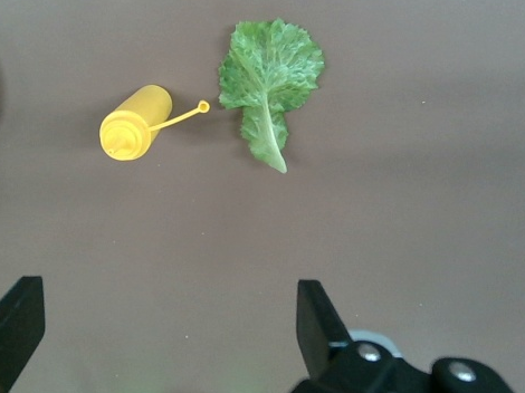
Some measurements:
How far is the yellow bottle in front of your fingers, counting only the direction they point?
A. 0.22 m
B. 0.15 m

A

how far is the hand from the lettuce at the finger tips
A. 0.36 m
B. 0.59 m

A

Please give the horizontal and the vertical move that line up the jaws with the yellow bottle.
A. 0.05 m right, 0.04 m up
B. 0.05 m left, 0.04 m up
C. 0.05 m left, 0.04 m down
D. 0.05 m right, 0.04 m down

B

